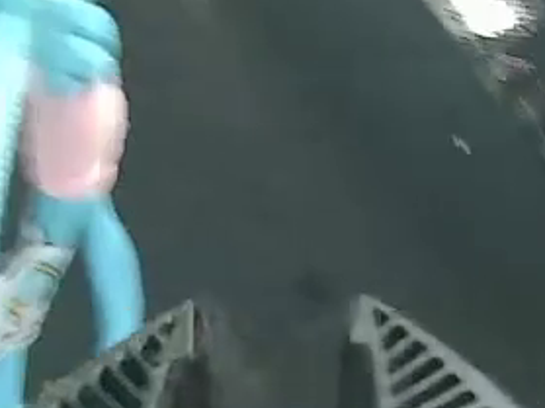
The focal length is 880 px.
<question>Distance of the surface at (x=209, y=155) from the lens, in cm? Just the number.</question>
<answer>40.4</answer>
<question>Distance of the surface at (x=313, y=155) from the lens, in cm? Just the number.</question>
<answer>43.6</answer>
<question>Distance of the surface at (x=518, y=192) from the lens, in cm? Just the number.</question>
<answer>50.0</answer>
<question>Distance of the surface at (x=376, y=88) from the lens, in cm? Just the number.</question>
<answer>48.6</answer>
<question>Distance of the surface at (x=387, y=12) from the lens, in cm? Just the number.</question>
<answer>52.8</answer>
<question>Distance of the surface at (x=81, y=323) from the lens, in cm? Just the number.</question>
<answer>32.9</answer>
